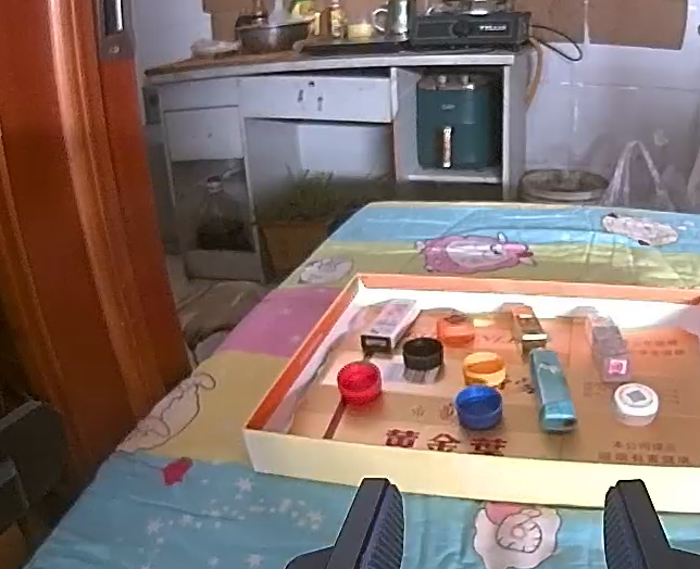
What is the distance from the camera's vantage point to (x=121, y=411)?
467mm

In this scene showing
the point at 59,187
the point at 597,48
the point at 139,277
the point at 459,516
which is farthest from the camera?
the point at 597,48

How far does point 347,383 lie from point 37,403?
0.332 metres

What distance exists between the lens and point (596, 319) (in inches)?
19.25

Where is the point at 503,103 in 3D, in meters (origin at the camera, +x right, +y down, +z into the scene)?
(0.408, -0.503, 1.775)

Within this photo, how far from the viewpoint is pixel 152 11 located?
8.537 feet

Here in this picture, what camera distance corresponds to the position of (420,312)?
1.867 feet

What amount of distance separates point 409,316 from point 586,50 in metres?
1.863

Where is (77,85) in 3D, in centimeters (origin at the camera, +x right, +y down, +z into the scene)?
(-17.9, -12.6, 39.3)

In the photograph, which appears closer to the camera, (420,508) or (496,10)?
(420,508)

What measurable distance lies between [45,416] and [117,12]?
370 millimetres

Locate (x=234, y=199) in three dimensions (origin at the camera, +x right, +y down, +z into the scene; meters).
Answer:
(-0.404, -0.290, 2.282)

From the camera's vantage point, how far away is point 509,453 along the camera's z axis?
390mm

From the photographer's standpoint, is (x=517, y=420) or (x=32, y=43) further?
(x=517, y=420)

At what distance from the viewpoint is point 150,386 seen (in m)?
0.488

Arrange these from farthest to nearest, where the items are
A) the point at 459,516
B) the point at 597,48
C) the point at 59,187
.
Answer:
the point at 597,48 > the point at 59,187 > the point at 459,516

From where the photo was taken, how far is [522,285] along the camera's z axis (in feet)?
1.758

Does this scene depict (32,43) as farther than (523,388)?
No

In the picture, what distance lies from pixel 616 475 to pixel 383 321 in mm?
249

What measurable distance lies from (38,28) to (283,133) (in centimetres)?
192.8

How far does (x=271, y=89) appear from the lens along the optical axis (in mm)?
1985

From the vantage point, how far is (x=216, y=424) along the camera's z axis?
45.8 cm

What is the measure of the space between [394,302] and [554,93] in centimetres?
181.8
